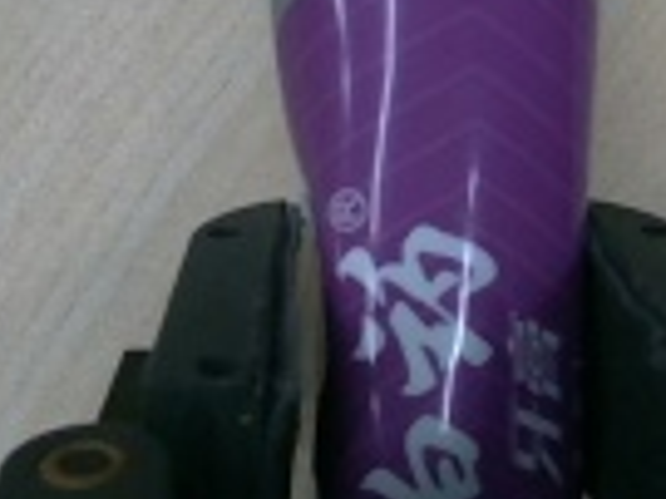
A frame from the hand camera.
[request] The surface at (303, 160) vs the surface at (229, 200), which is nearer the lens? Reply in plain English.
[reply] the surface at (303, 160)
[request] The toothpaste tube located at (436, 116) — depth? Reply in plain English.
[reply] The camera is 8.6 cm from the toothpaste tube located at (436, 116).
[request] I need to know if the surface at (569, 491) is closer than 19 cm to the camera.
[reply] Yep
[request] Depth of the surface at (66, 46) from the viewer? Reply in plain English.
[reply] Approximately 11.8 cm.
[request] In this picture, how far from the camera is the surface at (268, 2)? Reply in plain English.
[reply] 11.7 cm, roughly.
